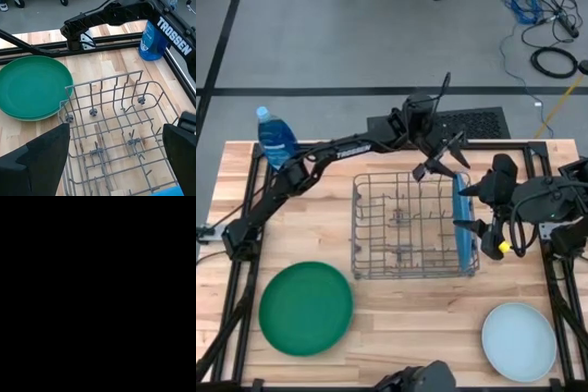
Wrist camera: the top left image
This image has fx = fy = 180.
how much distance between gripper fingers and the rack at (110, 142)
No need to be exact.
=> Roughly 44 centimeters
